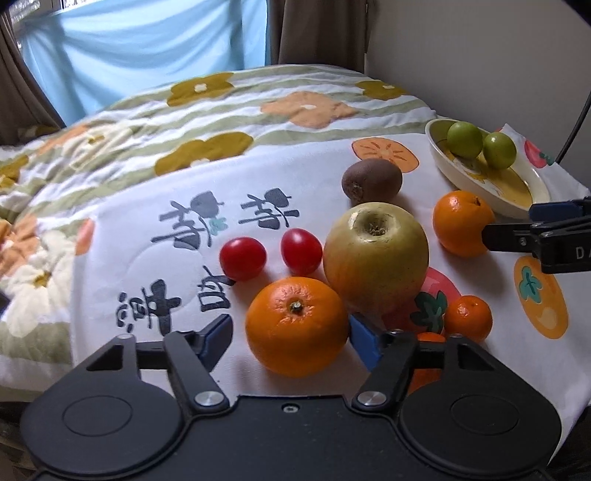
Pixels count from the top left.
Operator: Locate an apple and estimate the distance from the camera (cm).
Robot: (376, 255), 15.0 cm
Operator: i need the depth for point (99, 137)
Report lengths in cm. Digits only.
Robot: 69.8
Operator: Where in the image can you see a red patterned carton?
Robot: not found
